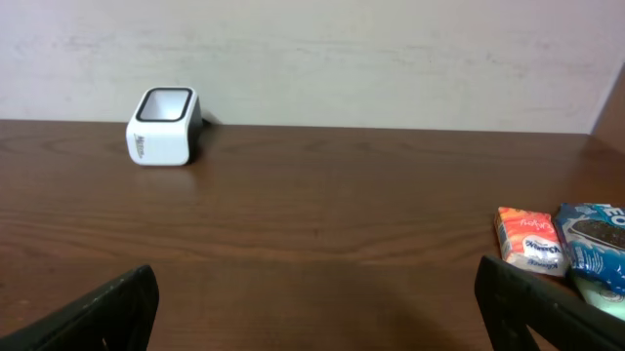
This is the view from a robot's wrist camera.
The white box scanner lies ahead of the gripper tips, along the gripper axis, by thirty-six centimetres.
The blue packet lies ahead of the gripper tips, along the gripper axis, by eighteen centimetres.
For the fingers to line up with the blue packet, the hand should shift twenty-seven centimetres to the right.
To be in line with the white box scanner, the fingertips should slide twenty-one centimetres to the left.
